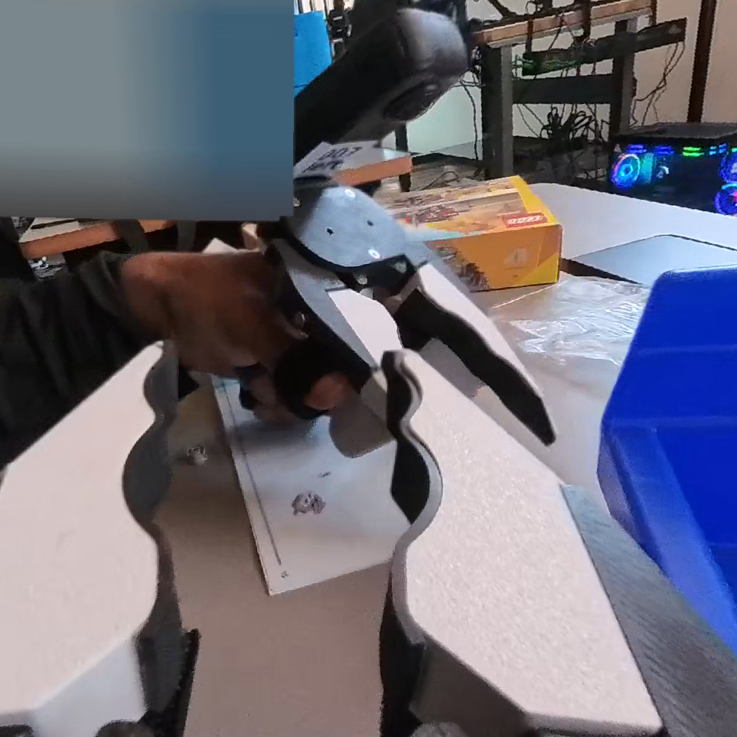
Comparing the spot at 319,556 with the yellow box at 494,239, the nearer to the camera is the spot at 319,556.
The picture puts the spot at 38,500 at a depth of 8.1 cm.
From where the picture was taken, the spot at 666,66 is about 301.8 cm away.
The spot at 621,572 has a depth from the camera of 8.4 cm.
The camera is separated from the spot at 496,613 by 7.5 cm.
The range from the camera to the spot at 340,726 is 18.4 cm.
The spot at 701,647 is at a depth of 7.5 cm.
